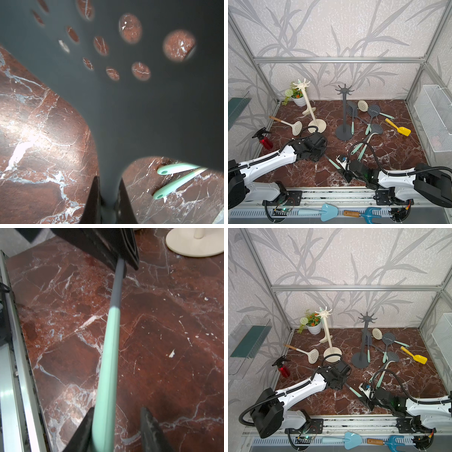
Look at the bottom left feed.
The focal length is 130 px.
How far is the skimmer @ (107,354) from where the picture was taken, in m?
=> 0.080m
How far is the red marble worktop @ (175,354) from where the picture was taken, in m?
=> 0.168m
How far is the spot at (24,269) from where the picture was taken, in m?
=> 0.359m
